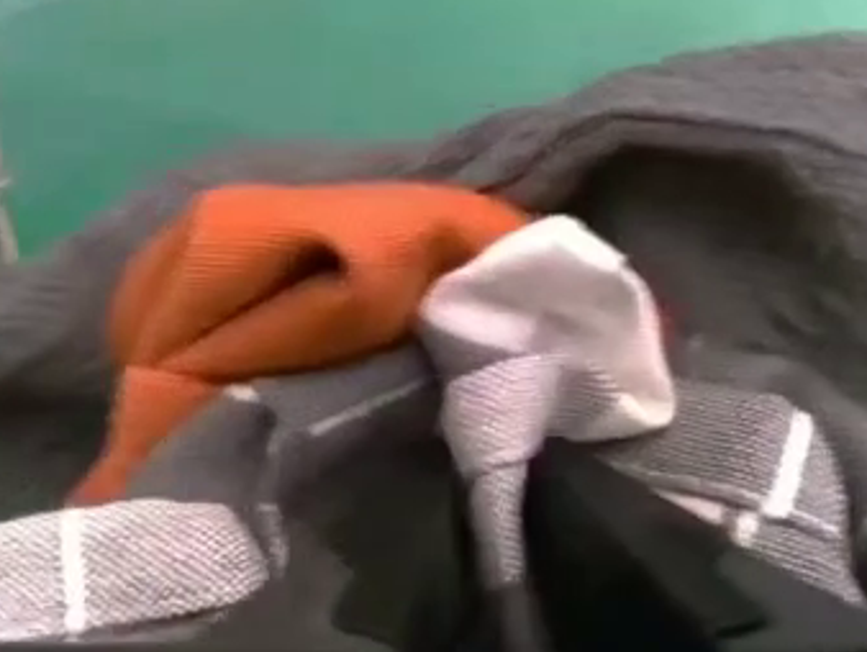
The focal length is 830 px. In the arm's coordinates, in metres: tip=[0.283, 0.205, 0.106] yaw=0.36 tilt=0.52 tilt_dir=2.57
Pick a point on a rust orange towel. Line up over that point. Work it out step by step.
Rust orange towel: at (275, 270)
Going straight down, the gripper lands at: (506, 467)
Gap right in the picture ≈ -0.022 m
Gap up in the picture ≈ 0.024 m
Picture right, in the arm's axes = (cos(yaw), sin(yaw)) = (cos(0.36), sin(0.36)) = (0.936, 0.352)
Picture up, in the arm's axes = (-sin(yaw), cos(yaw)) = (-0.352, 0.936)
Move = gap right × picture right + gap up × picture up = -0.022 × (0.936, 0.352) + 0.024 × (-0.352, 0.936) = (-0.029, 0.015) m
Goal = tip + move = (0.283, 0.205) + (-0.029, 0.015) = (0.254, 0.220) m
Distance to move = √((-0.029)² + 0.015²) = 0.033 m
Lined up before the move (within 0.02 m)? 0.033 ≥ 0.02, so no
